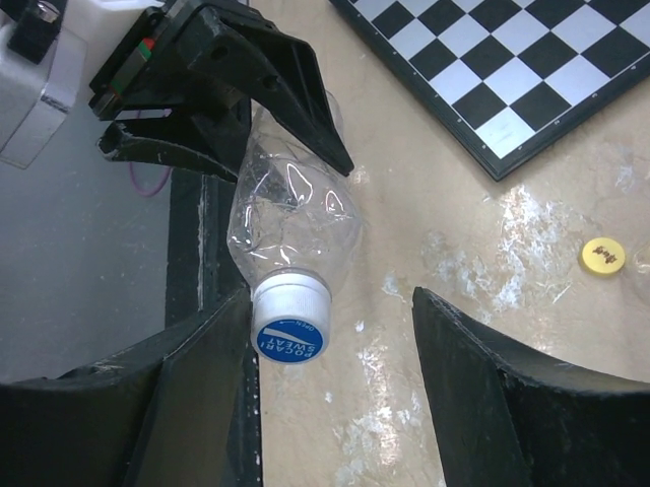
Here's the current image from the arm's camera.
Perspective aside, which is larger in reality, the white cap at (x=291, y=301) or the bottle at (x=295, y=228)?
Options: the white cap | the bottle

the bottle

Which way along the image's horizontal axis does the white cap at (x=291, y=301) need to go to meet the yellow cap at (x=603, y=254)? Reply with left or right.
Options: right | left

right

Assuming the white cap at (x=291, y=301) stays put, should the chessboard at (x=511, y=73) be carried down or up in the picture to reach it?
Options: down | up

down

